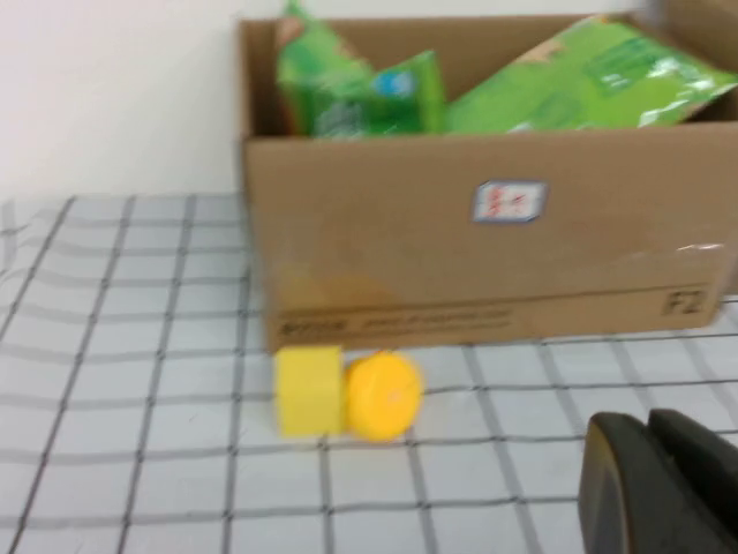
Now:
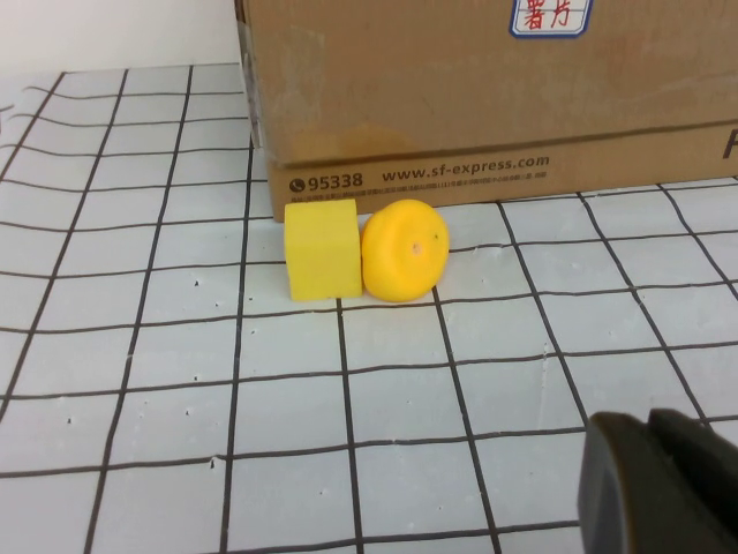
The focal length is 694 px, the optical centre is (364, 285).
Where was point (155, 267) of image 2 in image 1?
[157, 396]
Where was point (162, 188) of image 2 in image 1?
[162, 317]
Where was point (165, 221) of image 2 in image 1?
[166, 350]
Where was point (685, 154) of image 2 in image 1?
[628, 312]
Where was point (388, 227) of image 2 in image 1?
[369, 378]
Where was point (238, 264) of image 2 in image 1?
[232, 397]
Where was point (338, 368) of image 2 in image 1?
[321, 507]
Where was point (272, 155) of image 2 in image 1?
[270, 303]
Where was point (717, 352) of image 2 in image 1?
hidden
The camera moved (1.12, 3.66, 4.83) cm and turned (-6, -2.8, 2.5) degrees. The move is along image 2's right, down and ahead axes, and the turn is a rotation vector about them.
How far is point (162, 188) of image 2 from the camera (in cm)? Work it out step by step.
Match in image 1: (162, 317)
Lens distortion: small
Corrected for the turn = (162, 317) rotated by (6, 2.8, -2.5) degrees = (198, 252)
Parallax in y = 252 − 188 = 64 px
Pixels from centre = 252 − 285 = -33 px
Depth = (focal length × move down − pixels from centre × move ahead) ÷ parallax = (694 × 3.66 − (-33) × 4.83) ÷ 64 = (2540.04 − (-159.39)) ÷ 64 = 2699.43 ÷ 64 = 42.2 cm
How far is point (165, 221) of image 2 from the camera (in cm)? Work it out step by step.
Match in image 1: (166, 350)
Lens distortion: small
Corrected for the turn = (166, 350) rotated by (6, 2.8, -2.5) degrees = (204, 284)
Parallax in y = 284 − 221 = 63 px
Pixels from centre = 284 − 285 = -1 px
Depth = (focal length × move down − pixels from centre × move ahead) ÷ parallax = (694 × 3.66 − (-1) × 4.83) ÷ 63 = (2540.04 − (-4.83)) ÷ 63 = 2544.87 ÷ 63 = 40.4 cm
